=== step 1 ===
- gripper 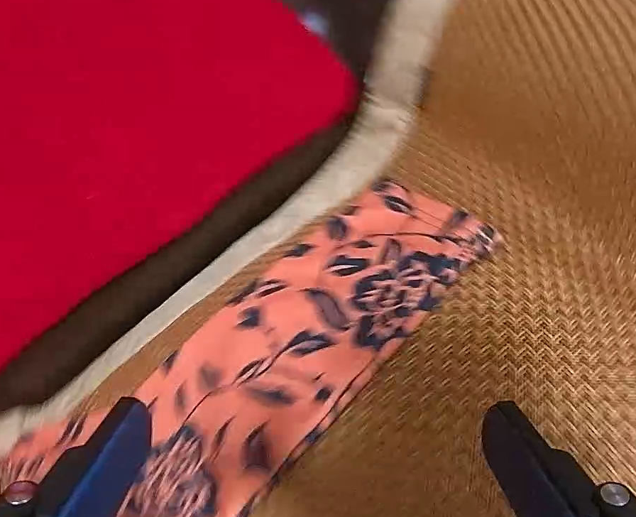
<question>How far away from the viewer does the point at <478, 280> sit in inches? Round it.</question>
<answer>From the lens, the point at <478, 280> is about 8 inches away.</answer>
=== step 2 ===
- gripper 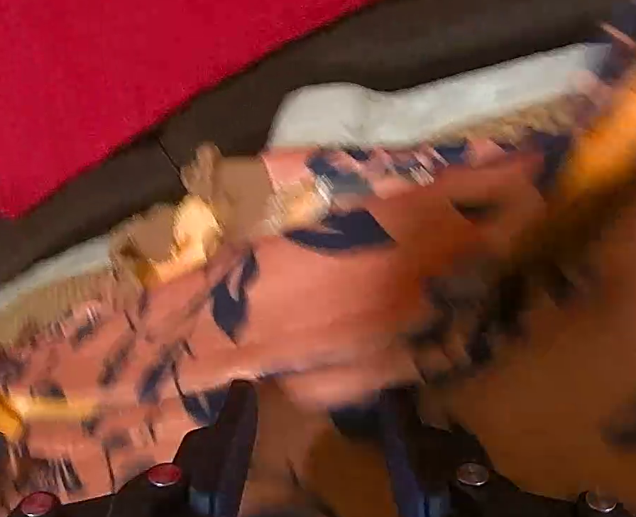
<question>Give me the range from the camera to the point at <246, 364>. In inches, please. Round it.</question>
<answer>The depth of the point at <246, 364> is 7 inches.</answer>
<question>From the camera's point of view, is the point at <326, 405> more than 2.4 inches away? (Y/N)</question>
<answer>Y</answer>
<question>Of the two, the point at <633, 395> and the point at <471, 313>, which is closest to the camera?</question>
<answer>Looking at the point at <633, 395> and the point at <471, 313>, the camera sits closer to the point at <633, 395>.</answer>
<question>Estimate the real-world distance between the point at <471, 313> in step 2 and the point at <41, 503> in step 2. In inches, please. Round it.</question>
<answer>The segment joining the point at <471, 313> in step 2 and the point at <41, 503> in step 2 has a length of 5 inches.</answer>
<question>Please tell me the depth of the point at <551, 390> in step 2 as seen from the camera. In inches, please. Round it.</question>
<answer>The point at <551, 390> in step 2 lies at roughly 4 inches from the camera.</answer>
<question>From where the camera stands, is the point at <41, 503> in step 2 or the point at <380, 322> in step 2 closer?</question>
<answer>Looking at the point at <41, 503> in step 2 and the point at <380, 322> in step 2, the camera sits closer to the point at <41, 503> in step 2.</answer>
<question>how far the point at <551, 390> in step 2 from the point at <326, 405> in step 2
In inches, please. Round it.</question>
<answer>The Euclidean distance from the point at <551, 390> in step 2 to the point at <326, 405> in step 2 measures 3 inches.</answer>
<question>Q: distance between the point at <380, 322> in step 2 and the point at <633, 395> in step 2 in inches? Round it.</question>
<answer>The distance of the point at <380, 322> in step 2 from the point at <633, 395> in step 2 is about 4 inches.</answer>
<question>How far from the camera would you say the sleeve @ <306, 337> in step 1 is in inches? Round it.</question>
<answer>The distance from the camera to the sleeve @ <306, 337> in step 1 is 9 inches.</answer>
